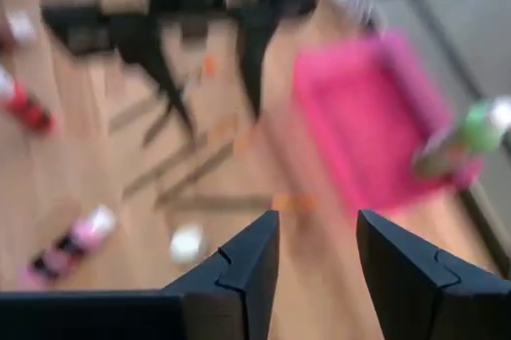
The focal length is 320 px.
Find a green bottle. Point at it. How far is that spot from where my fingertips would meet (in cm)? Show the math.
Where the fingertips would meet: at (326, 225), depth ≈ 10.9 cm
Green bottle: at (473, 139), depth ≈ 35.9 cm
Ahead = object depth − fingertip depth = 35.9 − 10.9 = 25.0 cm
Right of the fingertips ≈ 19.3 cm
Down from the fingertips ≈ -5.6 cm
Distance = √(ahead² + right² + down²) = √(25.0² + 19.3² + (-5.6)²) = 32.1 cm
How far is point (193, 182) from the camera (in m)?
0.421
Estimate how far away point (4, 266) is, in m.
0.350
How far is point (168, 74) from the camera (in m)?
0.217
